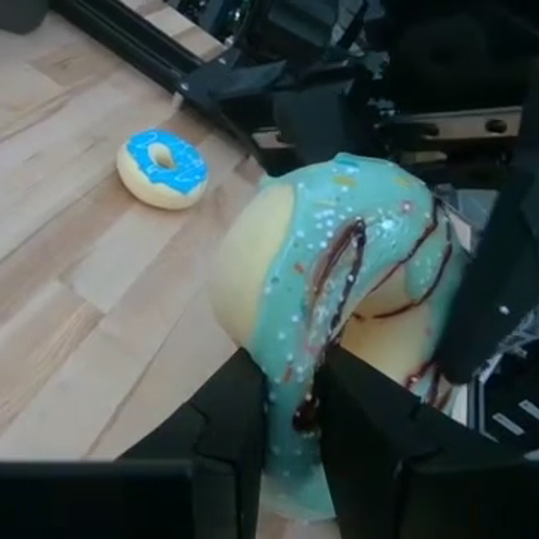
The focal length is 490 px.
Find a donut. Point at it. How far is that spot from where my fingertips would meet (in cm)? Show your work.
Where the fingertips would meet: at (292, 359), depth: about 11.0 cm
Donut: at (162, 166), depth: about 42.6 cm
Forward = object depth - fingertip depth = 42.6 - 11.0 = 31.6 cm
Right of the fingertips: about -8.5 cm
Down from the fingertips: about -11.4 cm
Total distance = sqrt(forward^2 + right^2 + down^2) = sqrt(31.6^2 + (-8.5)^2 + (-11.4)^2) = 34.7 cm
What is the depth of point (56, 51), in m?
0.502
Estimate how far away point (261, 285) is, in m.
0.091
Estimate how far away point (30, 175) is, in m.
0.385
